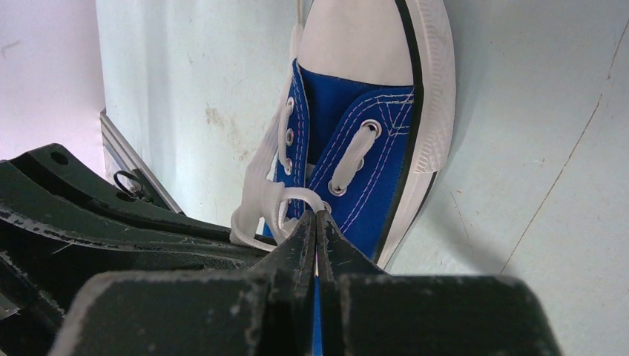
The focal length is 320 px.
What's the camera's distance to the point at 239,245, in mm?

The camera is 149 mm from the point at 239,245.

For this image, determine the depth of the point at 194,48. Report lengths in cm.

31.9 cm.

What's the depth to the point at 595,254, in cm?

It's roughly 12.7 cm from the lens.

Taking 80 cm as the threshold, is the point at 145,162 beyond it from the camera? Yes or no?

No

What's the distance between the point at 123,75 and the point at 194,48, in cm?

It's about 25.4 cm.

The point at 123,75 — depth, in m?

0.496 m.

